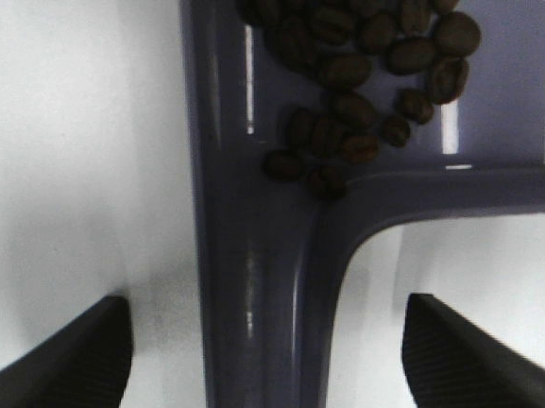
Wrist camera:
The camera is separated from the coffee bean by 118 mm.
